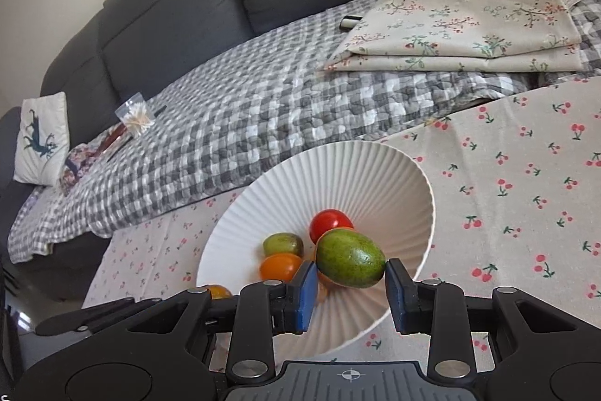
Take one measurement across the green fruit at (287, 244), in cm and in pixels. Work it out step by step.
Physical size ≈ 3.5 cm
Edge pixels: (263, 244), (303, 245)
Apparent size = √((303 − 263)² + (245 − 244)²) = 40 px
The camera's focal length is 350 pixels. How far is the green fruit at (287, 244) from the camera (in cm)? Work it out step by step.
Depth = focal length × physical size ÷ apparent size = 350 × 3.5 ÷ 40 = 30.6 cm
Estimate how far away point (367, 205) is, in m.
0.293
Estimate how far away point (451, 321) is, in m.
0.075
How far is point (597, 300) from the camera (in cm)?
16.8
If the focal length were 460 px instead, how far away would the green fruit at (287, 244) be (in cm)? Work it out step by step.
Depth = focal length × physical size ÷ apparent size = 460 × 3.5 ÷ 40 = 40.2 cm
